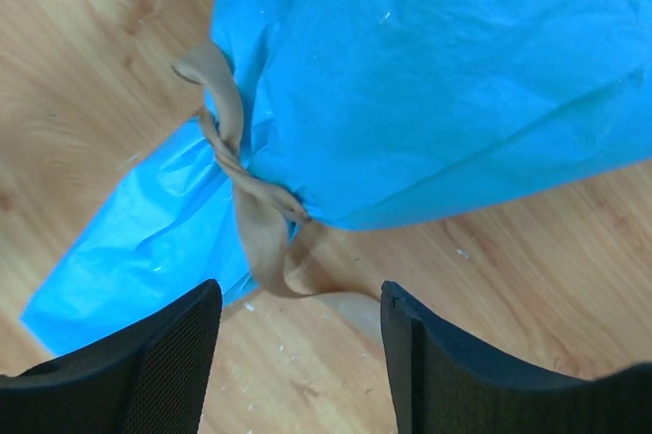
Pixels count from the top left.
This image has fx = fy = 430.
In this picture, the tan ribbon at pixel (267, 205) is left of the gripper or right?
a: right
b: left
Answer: b
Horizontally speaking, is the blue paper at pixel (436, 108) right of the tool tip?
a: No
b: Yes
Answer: b
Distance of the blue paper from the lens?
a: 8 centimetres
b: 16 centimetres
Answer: b
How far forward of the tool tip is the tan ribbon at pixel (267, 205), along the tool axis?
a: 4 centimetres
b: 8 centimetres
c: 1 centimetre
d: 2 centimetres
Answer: b
